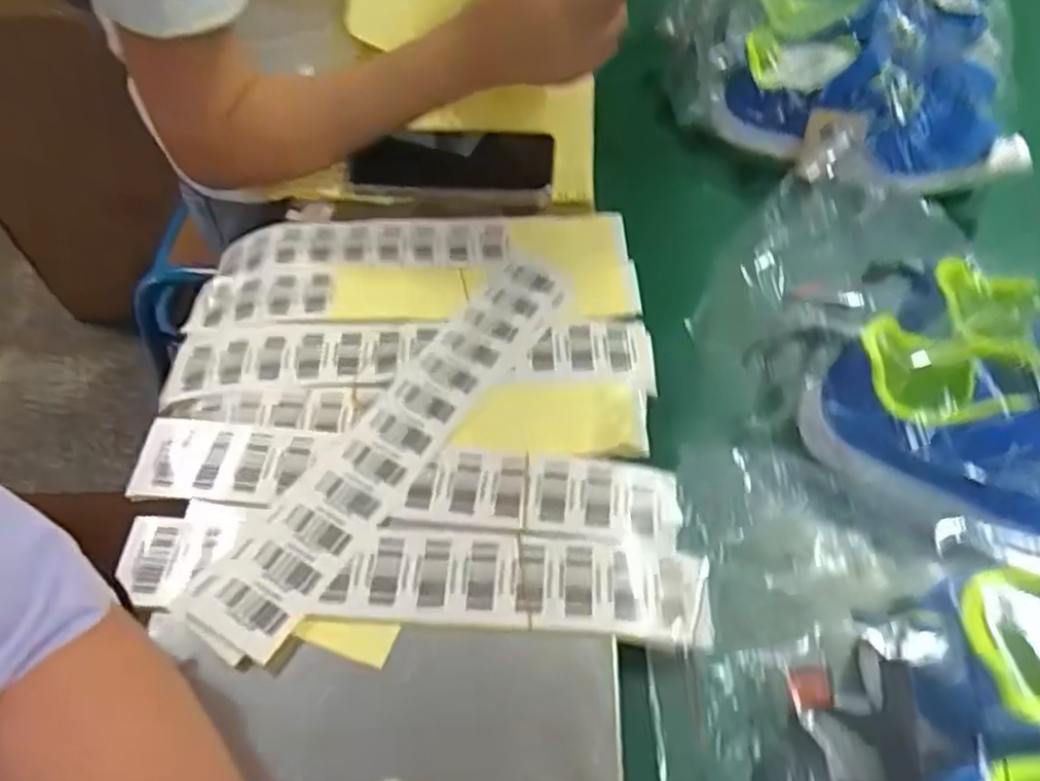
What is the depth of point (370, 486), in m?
0.45
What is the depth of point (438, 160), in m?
0.65
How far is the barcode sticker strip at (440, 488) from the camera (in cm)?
43.3
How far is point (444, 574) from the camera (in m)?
0.39
